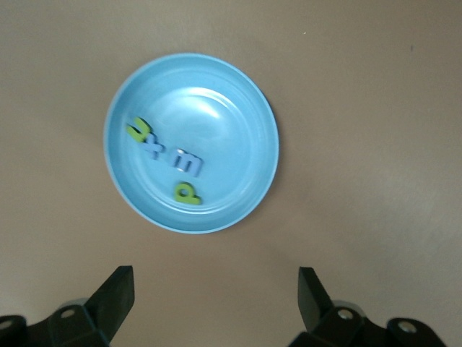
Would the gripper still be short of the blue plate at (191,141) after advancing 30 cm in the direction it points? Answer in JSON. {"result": false}
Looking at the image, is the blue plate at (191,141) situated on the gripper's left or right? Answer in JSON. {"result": "left"}
